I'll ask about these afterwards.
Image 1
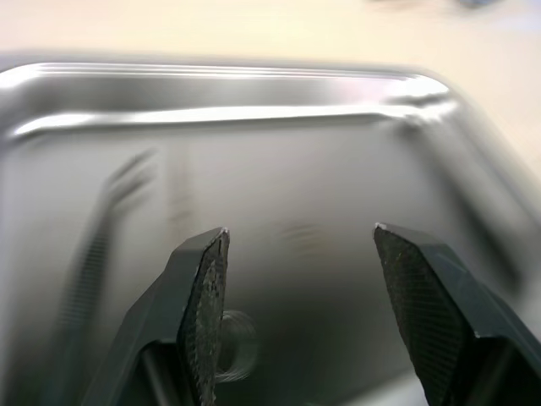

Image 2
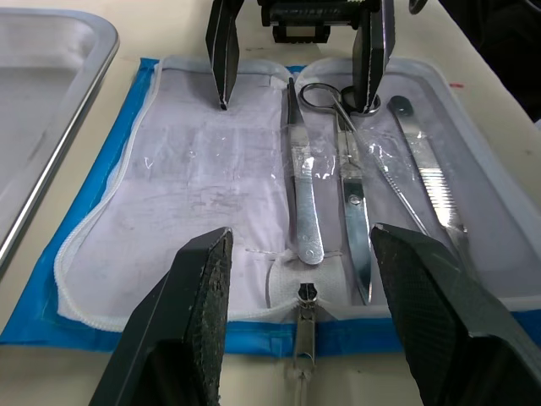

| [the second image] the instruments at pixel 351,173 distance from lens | 15.0 cm |
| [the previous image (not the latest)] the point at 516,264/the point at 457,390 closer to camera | the point at 457,390 |
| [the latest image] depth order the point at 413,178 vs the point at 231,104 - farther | the point at 231,104 |
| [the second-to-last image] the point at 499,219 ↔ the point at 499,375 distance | 19.5 cm |
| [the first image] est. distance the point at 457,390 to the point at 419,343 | 1.3 cm |
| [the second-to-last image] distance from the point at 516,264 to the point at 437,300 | 17.8 cm |
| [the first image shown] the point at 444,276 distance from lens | 6.6 cm |
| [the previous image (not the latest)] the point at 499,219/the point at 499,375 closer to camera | the point at 499,375 |
